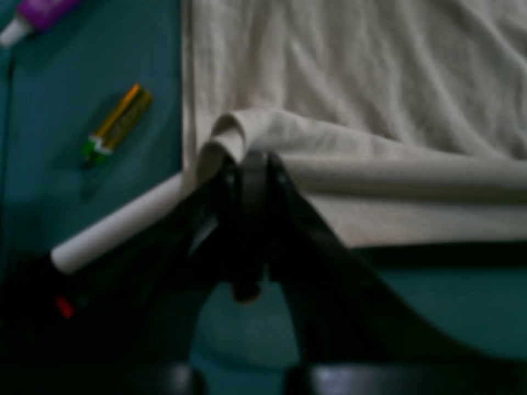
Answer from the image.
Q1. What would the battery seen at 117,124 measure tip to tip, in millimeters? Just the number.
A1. 53

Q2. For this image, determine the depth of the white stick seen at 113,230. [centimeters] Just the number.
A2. 16.3

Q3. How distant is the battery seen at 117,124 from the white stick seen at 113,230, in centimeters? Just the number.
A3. 5.9

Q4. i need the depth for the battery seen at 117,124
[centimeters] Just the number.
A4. 16.7

